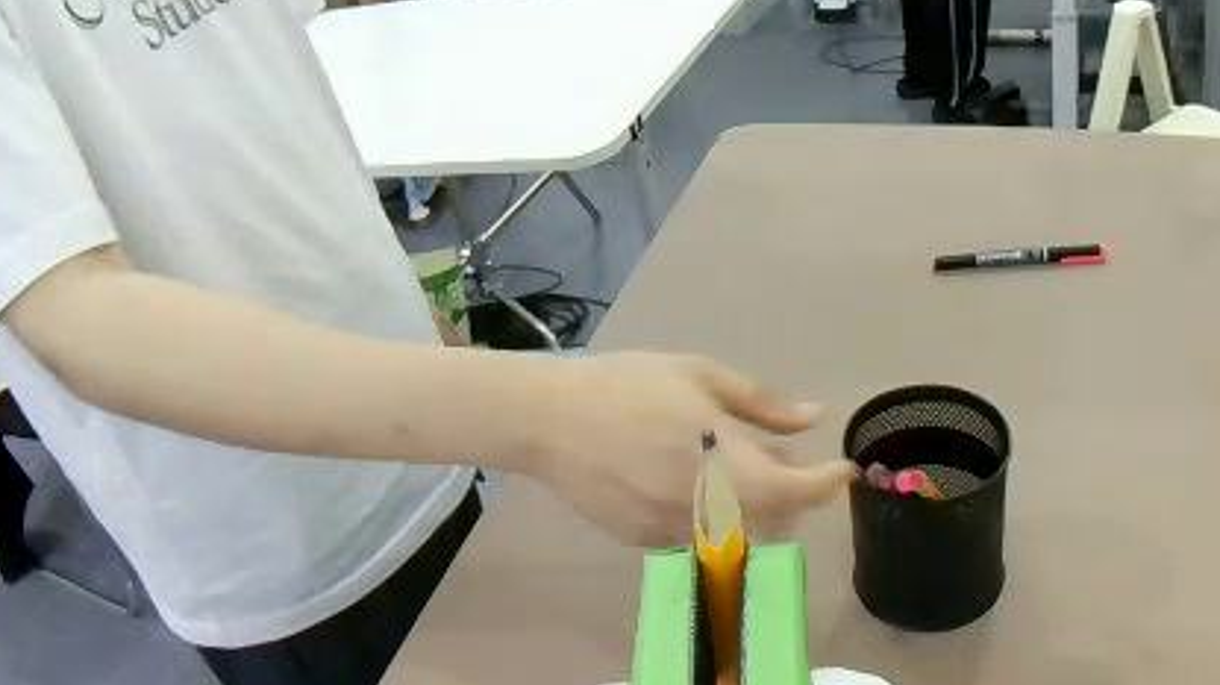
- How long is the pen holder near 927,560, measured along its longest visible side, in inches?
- around 5.0 inches
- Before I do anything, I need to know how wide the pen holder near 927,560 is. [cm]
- around 7.4 centimeters
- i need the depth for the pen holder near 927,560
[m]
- around 0.505 meters
